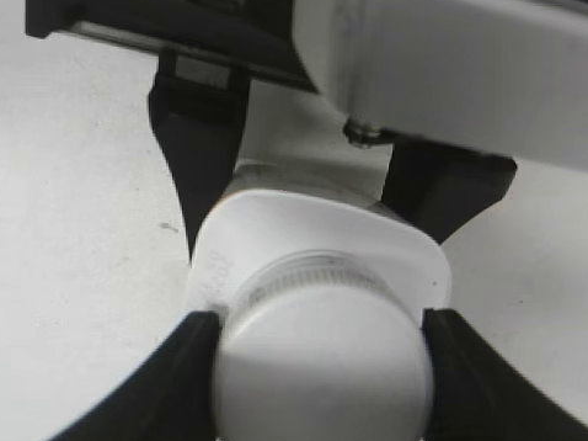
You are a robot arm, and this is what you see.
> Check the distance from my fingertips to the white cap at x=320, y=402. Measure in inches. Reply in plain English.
Measured from the fingertips, the white cap at x=320, y=402 is 1.1 in away.
